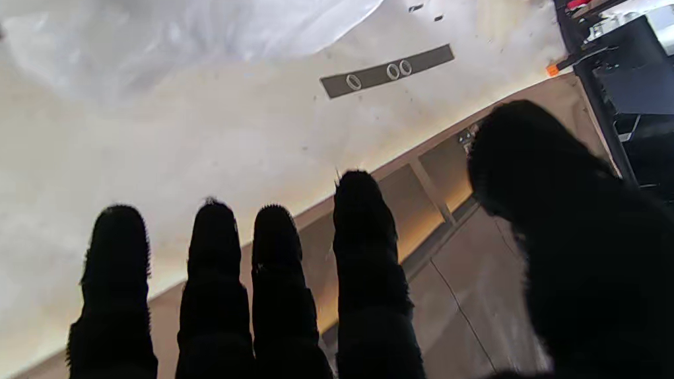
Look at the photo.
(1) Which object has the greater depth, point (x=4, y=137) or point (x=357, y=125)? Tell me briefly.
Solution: Between point (x=4, y=137) and point (x=357, y=125), the one lying at greater depth is point (x=357, y=125).
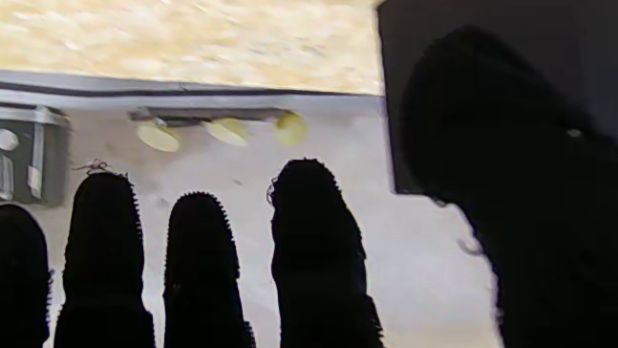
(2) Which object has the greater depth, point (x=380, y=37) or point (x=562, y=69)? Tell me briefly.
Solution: Between point (x=380, y=37) and point (x=562, y=69), the one lying at greater depth is point (x=380, y=37).
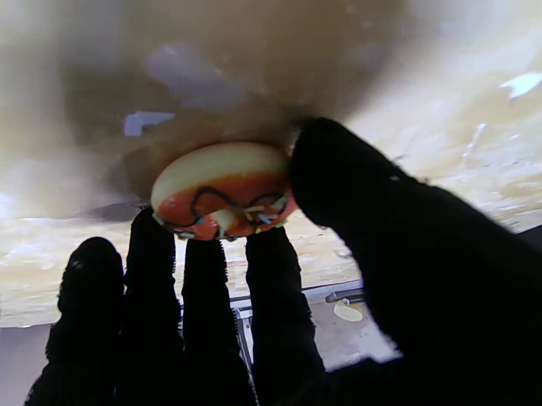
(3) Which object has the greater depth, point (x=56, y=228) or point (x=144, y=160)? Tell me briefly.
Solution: Between point (x=56, y=228) and point (x=144, y=160), the one lying at greater depth is point (x=56, y=228).
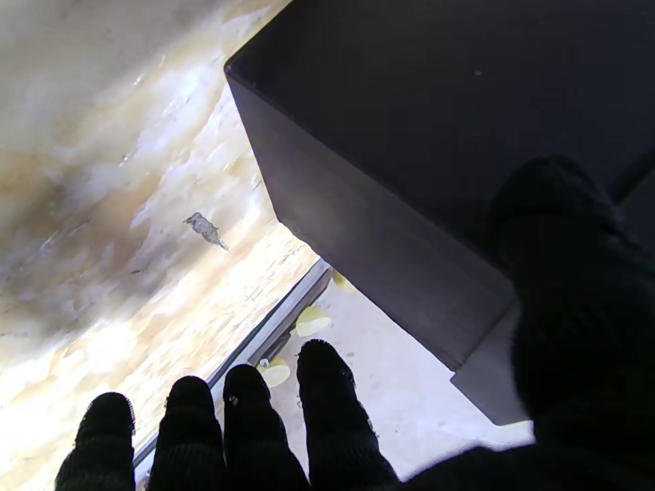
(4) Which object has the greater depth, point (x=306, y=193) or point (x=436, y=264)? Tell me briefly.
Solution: Between point (x=306, y=193) and point (x=436, y=264), the one lying at greater depth is point (x=306, y=193).
